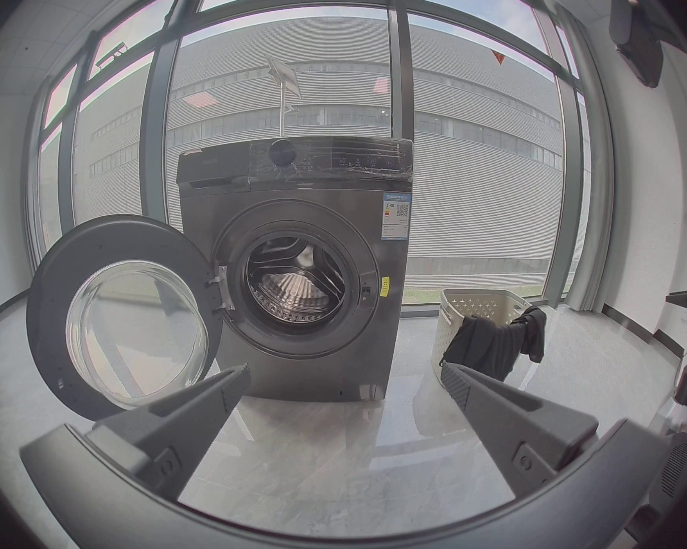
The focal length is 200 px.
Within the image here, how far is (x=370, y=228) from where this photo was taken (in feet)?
1.492

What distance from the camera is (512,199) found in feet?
3.462

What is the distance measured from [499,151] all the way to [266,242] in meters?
1.435

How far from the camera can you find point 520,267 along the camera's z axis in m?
1.231

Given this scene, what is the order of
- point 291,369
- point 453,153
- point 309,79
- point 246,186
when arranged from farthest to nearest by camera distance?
point 453,153
point 309,79
point 291,369
point 246,186

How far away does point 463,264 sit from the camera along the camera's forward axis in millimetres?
1205

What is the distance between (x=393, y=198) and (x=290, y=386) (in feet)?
2.135

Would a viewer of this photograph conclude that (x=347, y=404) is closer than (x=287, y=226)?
No

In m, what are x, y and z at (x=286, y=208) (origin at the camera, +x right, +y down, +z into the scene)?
(-0.128, -0.148, 0.431)

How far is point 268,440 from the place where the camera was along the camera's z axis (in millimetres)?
514

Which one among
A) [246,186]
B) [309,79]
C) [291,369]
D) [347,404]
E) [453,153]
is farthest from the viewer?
[453,153]

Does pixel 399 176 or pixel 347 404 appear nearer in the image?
pixel 399 176

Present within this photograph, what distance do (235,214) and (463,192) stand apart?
119.3 centimetres

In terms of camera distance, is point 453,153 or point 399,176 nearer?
point 399,176

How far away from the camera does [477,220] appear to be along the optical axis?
3.619 ft

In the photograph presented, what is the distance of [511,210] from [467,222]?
38.6cm

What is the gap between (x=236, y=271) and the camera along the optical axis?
1.593 feet

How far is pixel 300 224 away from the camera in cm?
44.9

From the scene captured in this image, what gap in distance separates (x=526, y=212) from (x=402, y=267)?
1.345m

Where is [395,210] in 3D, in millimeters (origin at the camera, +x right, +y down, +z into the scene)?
(120, -145, 443)

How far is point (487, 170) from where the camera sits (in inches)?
39.05

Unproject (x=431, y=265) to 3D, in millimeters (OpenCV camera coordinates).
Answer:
(546, -55, 1198)

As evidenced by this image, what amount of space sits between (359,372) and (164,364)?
3.011 feet
